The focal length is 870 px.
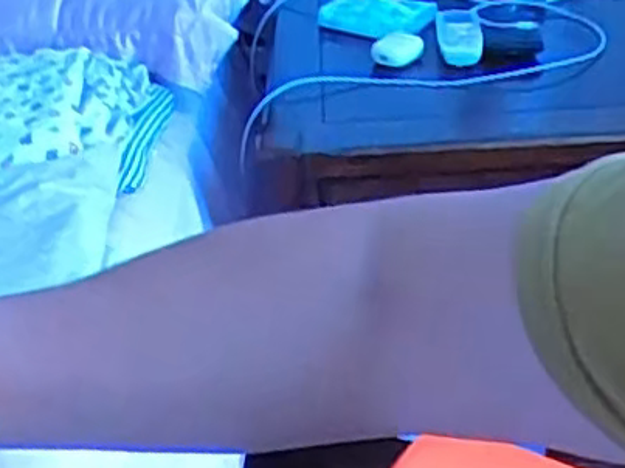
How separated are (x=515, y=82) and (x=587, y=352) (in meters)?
0.77

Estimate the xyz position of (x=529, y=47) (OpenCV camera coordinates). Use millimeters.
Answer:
(252, -217, 1027)

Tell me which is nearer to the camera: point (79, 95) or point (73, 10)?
point (79, 95)

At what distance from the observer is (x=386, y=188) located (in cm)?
91.3

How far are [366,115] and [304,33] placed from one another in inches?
13.27

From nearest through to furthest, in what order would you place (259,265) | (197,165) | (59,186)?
1. (259,265)
2. (59,186)
3. (197,165)

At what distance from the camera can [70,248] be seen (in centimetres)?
76.9

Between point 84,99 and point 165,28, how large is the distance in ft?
0.53

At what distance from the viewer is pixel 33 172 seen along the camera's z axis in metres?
0.83

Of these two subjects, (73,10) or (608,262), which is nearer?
(608,262)

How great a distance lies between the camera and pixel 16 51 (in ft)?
3.43

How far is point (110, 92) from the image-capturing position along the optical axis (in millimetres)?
985

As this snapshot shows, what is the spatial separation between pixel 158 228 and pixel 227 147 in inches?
11.59

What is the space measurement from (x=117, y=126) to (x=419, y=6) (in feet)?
1.52

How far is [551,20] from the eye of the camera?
112.9 cm

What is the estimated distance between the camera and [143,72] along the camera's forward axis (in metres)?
1.04

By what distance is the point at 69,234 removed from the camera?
0.78 meters

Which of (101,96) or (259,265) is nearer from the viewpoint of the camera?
(259,265)

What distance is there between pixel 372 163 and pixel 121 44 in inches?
14.41

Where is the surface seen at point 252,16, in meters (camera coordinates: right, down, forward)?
(-0.101, -0.362, 1.446)

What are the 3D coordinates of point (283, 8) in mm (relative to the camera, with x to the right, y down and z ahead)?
(-43, -328, 1266)

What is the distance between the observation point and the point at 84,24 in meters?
1.08

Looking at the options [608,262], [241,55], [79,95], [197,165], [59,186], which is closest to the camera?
[608,262]
